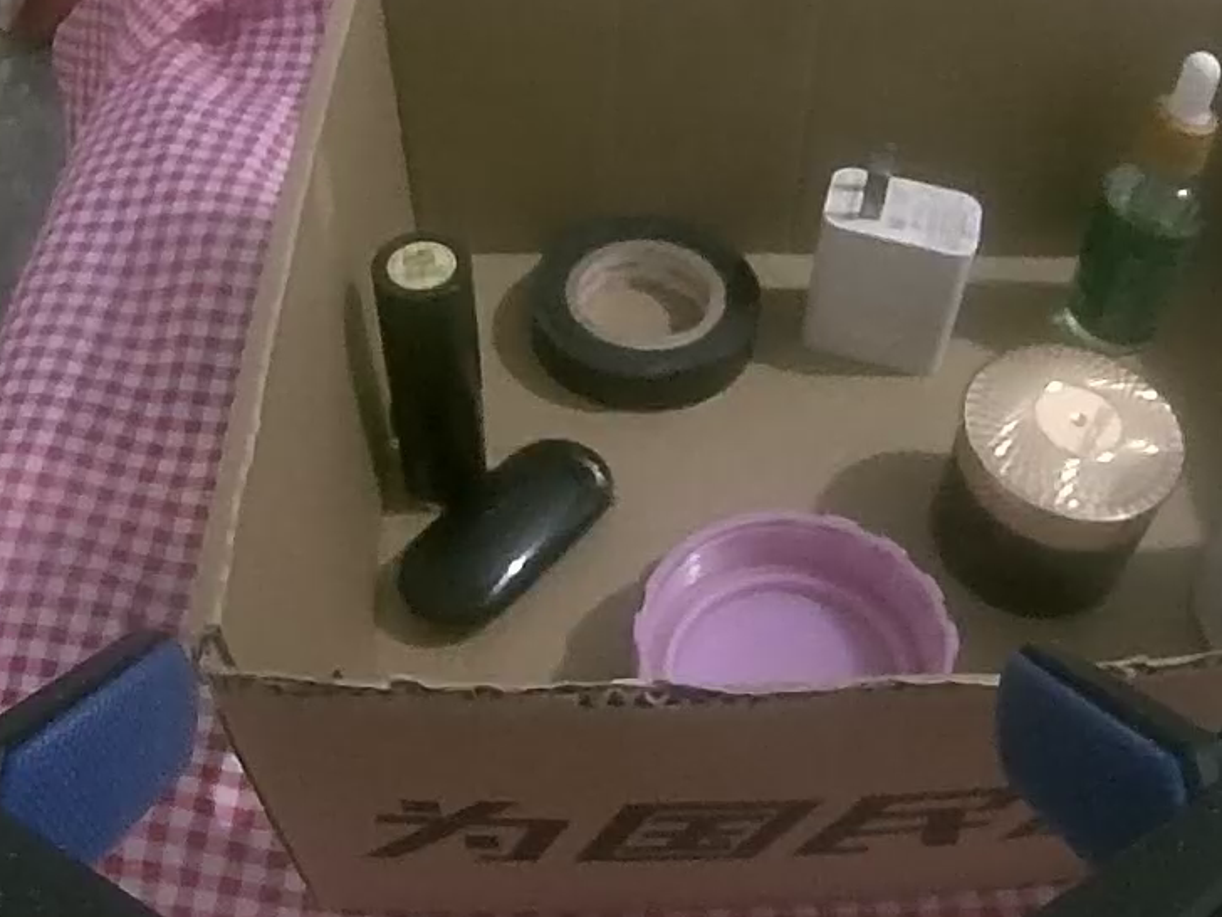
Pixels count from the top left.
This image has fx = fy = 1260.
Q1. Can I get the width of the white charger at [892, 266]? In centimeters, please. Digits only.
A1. 4

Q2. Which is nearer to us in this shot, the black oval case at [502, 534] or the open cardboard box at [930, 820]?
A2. open cardboard box

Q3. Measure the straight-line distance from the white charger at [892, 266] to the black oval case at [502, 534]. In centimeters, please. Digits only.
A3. 13

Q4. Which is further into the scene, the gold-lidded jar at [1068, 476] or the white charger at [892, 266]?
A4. white charger

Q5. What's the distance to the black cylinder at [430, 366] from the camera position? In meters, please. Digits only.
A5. 0.28

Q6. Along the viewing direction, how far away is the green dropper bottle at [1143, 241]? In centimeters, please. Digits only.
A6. 34

